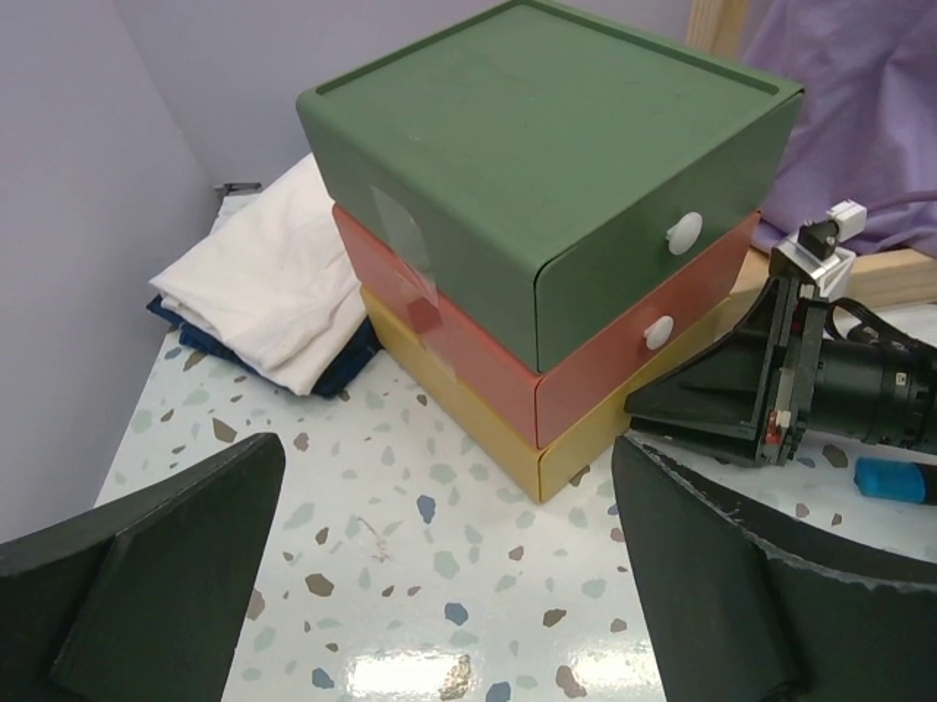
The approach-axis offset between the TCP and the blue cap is 3.9 in.
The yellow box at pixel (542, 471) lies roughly 8.2 in from the fingertips.
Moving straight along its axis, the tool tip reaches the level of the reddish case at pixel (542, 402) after 3.6 in.
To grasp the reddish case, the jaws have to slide right.
